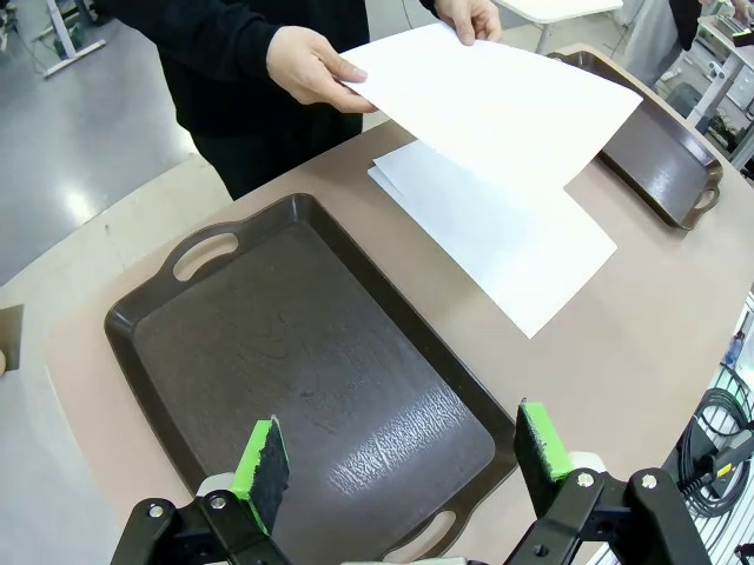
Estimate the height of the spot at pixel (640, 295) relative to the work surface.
Roughly 0.00 metres.

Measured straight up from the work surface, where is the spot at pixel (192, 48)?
Roughly 0.16 metres.

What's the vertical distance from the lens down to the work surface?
Roughly 0.44 metres.

